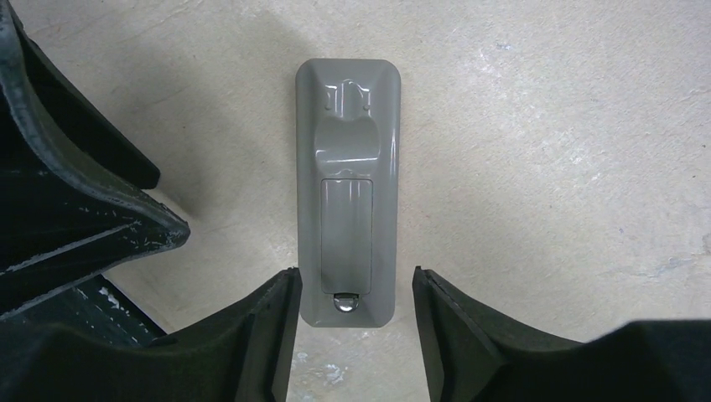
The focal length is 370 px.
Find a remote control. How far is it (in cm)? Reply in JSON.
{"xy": [348, 167], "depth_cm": 16.6}
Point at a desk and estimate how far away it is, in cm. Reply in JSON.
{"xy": [546, 126], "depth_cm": 18.7}
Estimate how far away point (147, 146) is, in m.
0.19
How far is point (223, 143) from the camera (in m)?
0.19
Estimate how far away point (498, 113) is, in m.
0.18
